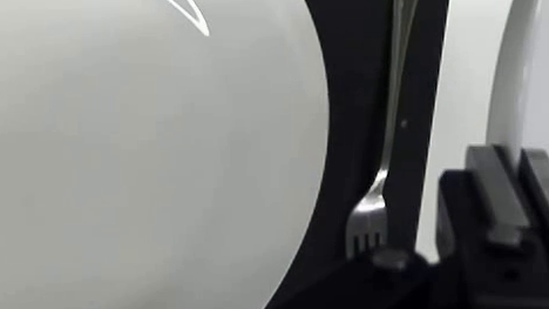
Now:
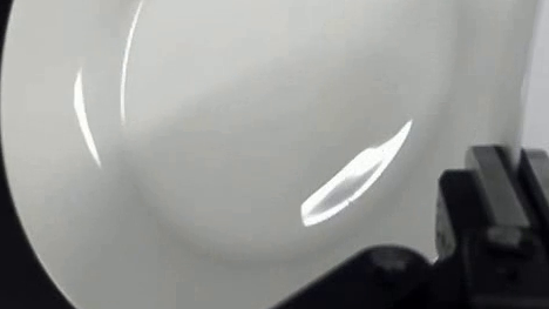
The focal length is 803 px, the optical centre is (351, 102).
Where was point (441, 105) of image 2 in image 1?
[178, 264]
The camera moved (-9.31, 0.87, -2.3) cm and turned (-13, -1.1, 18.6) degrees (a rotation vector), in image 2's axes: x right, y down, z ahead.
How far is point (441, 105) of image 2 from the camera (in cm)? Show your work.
In image 1: (178, 264)
Lens distortion: small
Corrected for the turn = (178, 264) rotated by (13, 1.1, -18.6) degrees = (228, 125)
Disparity in x = 228 - 441 = -213 px
Pixels from centre = 228 - 351 = -123 px
Depth = (focal length · move right - pixels from centre · move ahead) / disparity = (803 · (-9.31) - (-123) · (-2.3)) / (-213) = (-7475.93 - 282.9) / (-213) = -7758.83 / (-213) = 36.4 cm
